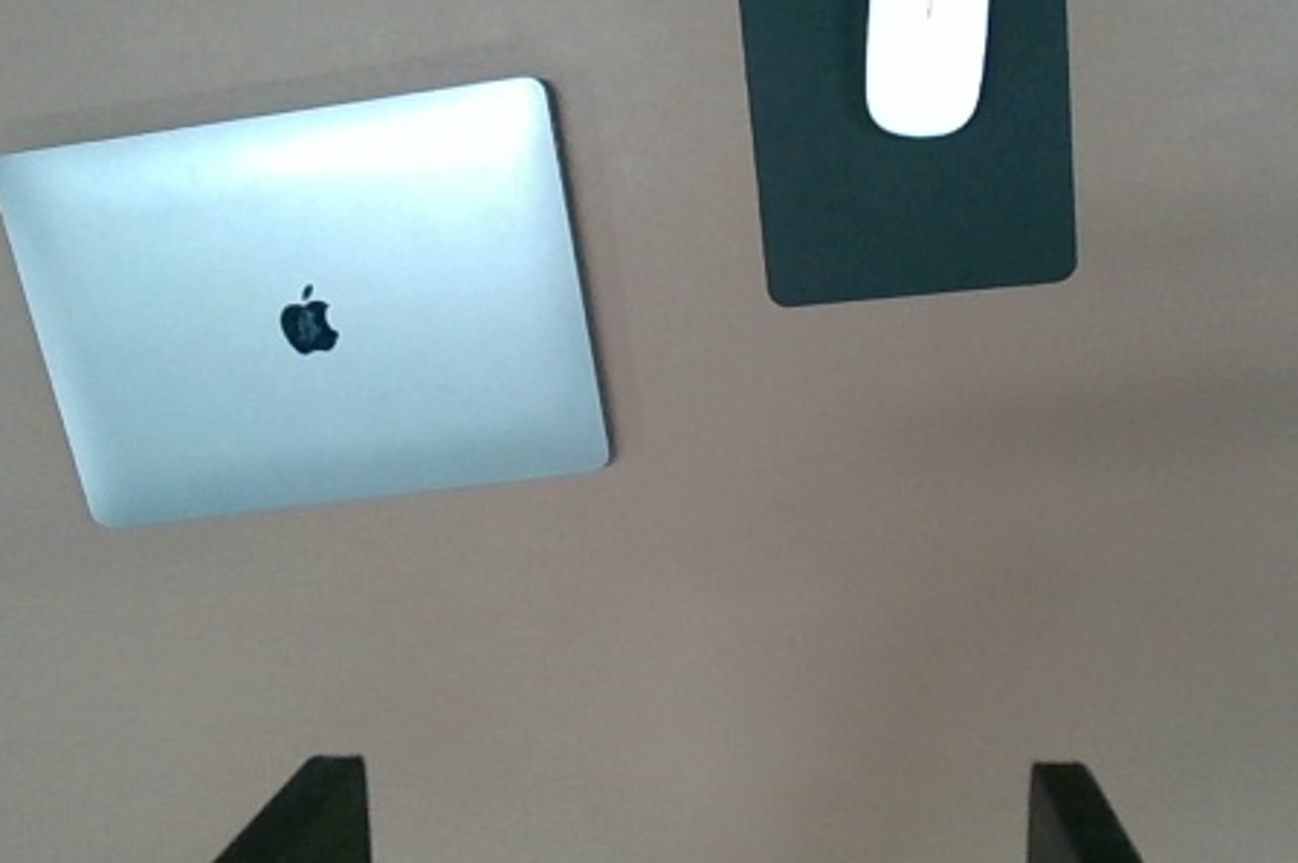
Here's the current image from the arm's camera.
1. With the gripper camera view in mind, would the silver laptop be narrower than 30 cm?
Yes
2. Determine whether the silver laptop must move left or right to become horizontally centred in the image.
Right
